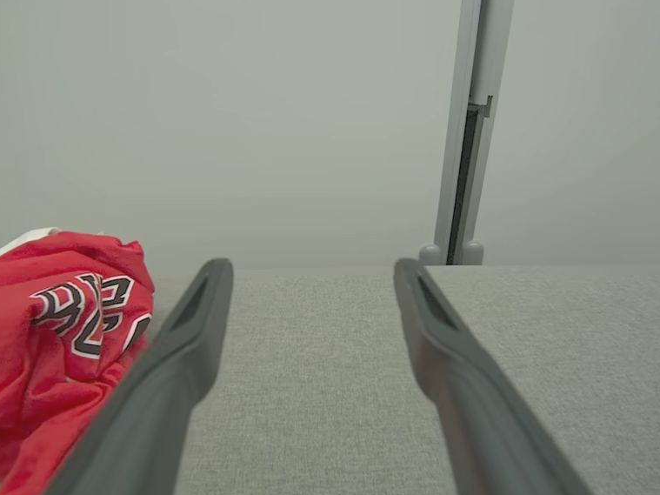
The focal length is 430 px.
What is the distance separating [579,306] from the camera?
0.375 meters

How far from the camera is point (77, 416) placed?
220mm

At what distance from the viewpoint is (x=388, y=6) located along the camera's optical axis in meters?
0.612

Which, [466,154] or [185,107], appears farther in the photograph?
[466,154]

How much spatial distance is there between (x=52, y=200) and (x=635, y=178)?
40.09 inches

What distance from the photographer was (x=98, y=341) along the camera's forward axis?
25.4cm

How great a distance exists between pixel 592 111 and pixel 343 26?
43.8 centimetres

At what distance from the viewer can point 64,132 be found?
654 mm

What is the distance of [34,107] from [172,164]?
0.220 metres

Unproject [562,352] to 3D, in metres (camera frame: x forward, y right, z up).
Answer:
(0.313, 0.172, -0.078)

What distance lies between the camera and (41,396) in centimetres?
22.0

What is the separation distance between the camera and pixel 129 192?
27.67 inches

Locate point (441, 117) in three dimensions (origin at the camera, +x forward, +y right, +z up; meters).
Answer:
(0.687, 0.181, 0.210)

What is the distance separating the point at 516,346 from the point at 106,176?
0.656m

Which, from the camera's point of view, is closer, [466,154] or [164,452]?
[164,452]

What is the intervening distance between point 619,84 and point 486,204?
0.282m

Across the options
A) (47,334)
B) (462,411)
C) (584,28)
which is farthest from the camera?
(584,28)

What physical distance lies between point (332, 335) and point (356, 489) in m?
0.130

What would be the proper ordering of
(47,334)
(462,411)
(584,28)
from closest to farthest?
1. (462,411)
2. (47,334)
3. (584,28)

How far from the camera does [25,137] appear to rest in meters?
0.653

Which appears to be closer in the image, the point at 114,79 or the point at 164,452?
the point at 164,452

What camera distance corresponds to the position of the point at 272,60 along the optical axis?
0.633m

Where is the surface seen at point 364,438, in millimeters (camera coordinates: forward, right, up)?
(248, 20, -112)
